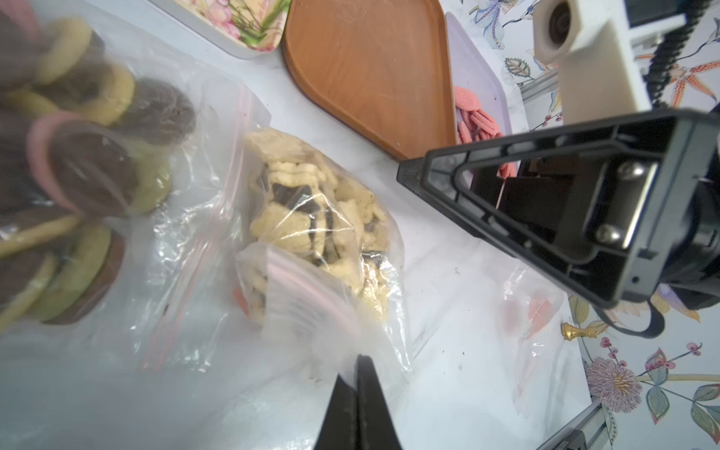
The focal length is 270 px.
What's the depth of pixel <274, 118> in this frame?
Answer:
17 centimetres, roughly.
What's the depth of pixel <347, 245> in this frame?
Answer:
14 centimetres, roughly.
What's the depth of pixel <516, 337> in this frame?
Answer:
34 centimetres, roughly.
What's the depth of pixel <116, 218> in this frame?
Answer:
10 centimetres, roughly.
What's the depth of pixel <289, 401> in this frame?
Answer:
14 centimetres, roughly.
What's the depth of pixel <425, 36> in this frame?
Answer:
36 centimetres, roughly.
